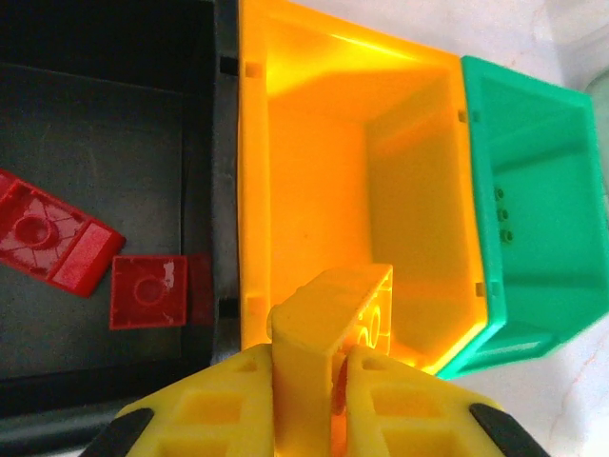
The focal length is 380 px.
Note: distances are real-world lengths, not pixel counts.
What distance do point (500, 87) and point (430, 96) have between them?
4.6cm

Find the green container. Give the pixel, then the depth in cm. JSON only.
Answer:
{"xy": [547, 191], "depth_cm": 26.4}

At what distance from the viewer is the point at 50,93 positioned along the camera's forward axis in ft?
0.59

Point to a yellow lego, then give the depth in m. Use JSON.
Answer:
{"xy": [333, 318], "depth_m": 0.081}

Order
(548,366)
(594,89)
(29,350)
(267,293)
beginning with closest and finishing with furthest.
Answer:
1. (267,293)
2. (29,350)
3. (548,366)
4. (594,89)

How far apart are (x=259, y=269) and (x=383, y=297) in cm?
4.5

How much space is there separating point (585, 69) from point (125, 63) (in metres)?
0.42

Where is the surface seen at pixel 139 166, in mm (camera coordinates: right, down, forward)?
(-85, -32, 192)

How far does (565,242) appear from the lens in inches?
9.97

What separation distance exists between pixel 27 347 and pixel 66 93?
120mm

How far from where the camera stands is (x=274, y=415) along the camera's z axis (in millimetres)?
78

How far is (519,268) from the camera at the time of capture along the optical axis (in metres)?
0.28

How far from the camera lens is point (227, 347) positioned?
127 millimetres

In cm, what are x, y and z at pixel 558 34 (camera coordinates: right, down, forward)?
(26.3, -20.0, 38.4)

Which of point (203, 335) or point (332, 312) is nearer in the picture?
point (332, 312)

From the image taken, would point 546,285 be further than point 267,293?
Yes

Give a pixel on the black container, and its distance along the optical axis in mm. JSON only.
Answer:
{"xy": [105, 143], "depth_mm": 186}

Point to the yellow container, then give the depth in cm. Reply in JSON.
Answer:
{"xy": [304, 172], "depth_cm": 23.1}

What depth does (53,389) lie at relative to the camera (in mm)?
152

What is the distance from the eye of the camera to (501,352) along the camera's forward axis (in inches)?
9.64

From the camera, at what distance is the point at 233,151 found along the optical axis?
13.6 cm
